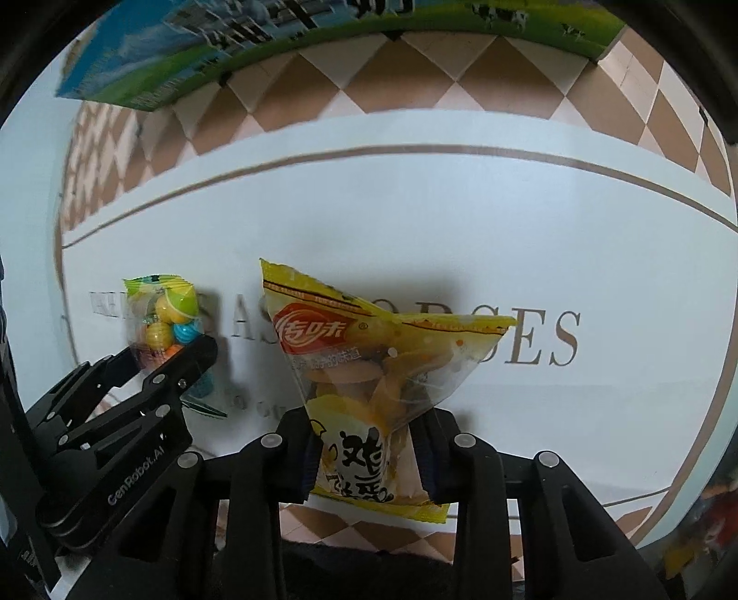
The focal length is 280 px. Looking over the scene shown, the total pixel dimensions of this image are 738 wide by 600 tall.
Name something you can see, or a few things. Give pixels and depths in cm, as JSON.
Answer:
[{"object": "yellow snack bag", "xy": [369, 350], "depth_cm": 8.3}]

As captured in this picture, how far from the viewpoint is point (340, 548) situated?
20.4 centimetres

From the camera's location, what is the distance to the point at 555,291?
0.116 m

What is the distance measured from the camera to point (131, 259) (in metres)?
0.191

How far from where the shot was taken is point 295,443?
81mm

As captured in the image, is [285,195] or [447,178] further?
[285,195]

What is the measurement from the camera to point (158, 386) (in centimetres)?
9.1

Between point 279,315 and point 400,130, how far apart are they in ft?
0.348

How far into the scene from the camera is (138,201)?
0.176 m

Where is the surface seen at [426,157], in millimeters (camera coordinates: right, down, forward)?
(28, -74, 119)

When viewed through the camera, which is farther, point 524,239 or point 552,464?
point 524,239

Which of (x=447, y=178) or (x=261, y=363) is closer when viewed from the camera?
(x=447, y=178)

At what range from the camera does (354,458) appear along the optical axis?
0.084 meters

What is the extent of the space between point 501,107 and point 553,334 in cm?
11.7

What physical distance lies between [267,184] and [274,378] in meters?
0.116

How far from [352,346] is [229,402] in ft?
0.503

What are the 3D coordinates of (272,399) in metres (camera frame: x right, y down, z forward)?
(-0.062, 0.057, 0.174)

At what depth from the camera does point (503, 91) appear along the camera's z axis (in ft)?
0.323
